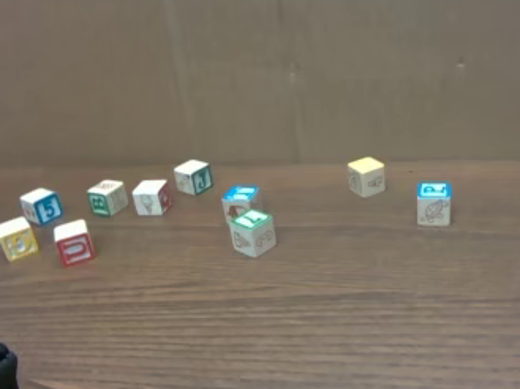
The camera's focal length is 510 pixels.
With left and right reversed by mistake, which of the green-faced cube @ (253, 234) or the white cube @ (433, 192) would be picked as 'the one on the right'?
the green-faced cube

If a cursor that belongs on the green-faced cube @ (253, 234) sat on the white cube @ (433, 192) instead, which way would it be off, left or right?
right

